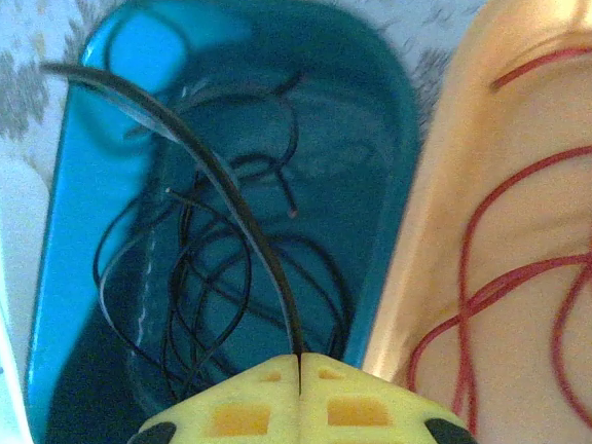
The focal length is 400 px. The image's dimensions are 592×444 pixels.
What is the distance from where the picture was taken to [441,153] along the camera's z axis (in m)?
0.117

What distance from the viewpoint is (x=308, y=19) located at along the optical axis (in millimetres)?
139

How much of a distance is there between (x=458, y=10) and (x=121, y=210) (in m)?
0.197

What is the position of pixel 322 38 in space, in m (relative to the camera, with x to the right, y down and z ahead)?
(0.010, -0.069, 0.150)

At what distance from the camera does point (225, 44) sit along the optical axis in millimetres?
189

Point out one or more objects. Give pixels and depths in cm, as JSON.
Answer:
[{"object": "teal oblong plastic tray", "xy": [66, 286], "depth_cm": 20.9}, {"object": "orange plastic tray", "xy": [517, 111], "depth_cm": 16.2}]

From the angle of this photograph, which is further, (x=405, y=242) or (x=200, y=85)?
(x=200, y=85)

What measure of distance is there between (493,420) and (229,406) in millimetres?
149

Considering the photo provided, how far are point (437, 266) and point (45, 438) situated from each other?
216 mm

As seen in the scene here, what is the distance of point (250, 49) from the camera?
189mm

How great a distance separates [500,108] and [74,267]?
0.217 metres

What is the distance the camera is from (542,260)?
0.161 metres

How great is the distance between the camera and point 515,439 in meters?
0.167

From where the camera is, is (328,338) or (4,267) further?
(4,267)

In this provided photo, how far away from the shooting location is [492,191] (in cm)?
16.8

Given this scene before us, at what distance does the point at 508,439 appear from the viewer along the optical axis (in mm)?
168

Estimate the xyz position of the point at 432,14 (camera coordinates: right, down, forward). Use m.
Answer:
(0.061, -0.093, 0.180)

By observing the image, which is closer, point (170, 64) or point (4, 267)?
point (170, 64)
